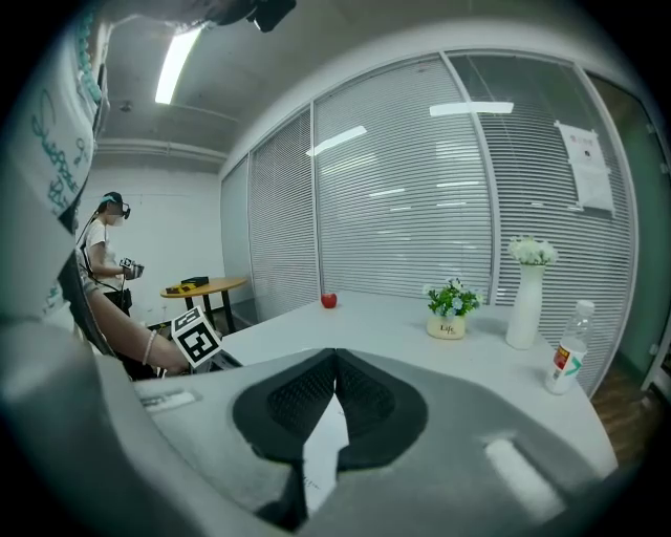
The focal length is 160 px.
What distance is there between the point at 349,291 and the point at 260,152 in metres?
1.894

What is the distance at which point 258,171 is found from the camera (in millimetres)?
1570

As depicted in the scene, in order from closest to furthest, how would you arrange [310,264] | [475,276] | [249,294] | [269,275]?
[475,276] → [310,264] → [269,275] → [249,294]

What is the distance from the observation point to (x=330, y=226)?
44.08 inches

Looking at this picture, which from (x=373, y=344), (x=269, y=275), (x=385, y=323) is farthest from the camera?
(x=269, y=275)

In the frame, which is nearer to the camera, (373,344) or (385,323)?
(373,344)

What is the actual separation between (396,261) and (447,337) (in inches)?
21.55

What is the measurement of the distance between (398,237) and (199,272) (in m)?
2.921

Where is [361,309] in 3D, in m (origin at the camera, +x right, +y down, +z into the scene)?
(0.116, 0.199, 0.731)

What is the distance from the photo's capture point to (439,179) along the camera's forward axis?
694 millimetres

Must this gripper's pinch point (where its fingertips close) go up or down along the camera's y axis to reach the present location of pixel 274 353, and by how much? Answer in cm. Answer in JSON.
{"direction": "down", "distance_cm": 19.2}

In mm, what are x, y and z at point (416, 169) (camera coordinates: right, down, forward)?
(451, -557, 750)

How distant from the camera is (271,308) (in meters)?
1.694

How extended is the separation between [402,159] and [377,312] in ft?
2.833

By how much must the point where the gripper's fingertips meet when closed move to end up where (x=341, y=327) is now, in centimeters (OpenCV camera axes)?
(2.4, 16.5, 45.0)

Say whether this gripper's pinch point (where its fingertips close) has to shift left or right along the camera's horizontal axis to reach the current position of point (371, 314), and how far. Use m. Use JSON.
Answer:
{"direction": "right", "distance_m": 0.162}

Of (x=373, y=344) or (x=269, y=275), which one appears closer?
(x=373, y=344)

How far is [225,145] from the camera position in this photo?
83.48 inches

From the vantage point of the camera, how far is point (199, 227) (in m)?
2.120

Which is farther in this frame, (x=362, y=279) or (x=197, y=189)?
(x=197, y=189)

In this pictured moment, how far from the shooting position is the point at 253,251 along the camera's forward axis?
1.757 m

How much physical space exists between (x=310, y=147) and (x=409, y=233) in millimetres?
1057

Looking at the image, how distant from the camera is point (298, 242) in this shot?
131.6 cm

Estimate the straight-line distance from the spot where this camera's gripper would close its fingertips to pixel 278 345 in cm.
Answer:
42.6

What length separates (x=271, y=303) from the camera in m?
1.680

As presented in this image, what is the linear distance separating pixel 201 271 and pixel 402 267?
291.6cm

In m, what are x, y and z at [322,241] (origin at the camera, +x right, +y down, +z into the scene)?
(-0.108, -0.200, 1.181)
